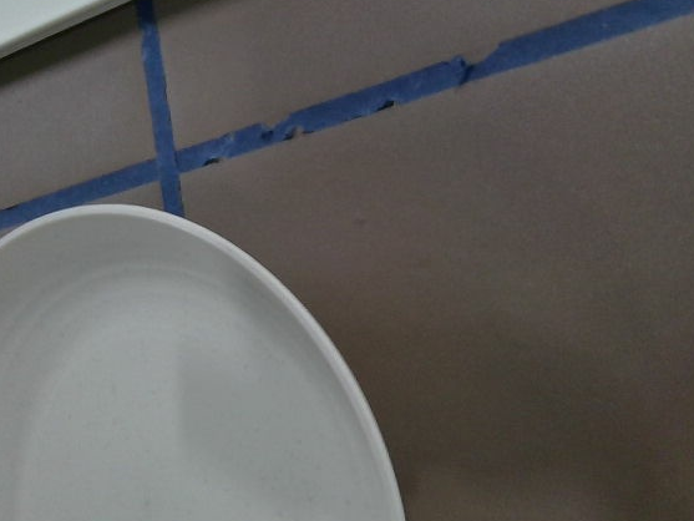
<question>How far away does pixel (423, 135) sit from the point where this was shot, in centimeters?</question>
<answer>19.7cm.</answer>
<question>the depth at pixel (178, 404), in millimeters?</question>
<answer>203mm.</answer>
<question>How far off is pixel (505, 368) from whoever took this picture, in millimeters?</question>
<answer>183mm.</answer>
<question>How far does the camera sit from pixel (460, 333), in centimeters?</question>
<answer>18.9cm.</answer>
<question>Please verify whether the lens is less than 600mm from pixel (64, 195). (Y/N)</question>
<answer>Y.</answer>
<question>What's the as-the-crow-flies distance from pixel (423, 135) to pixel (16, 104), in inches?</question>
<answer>8.0in.</answer>
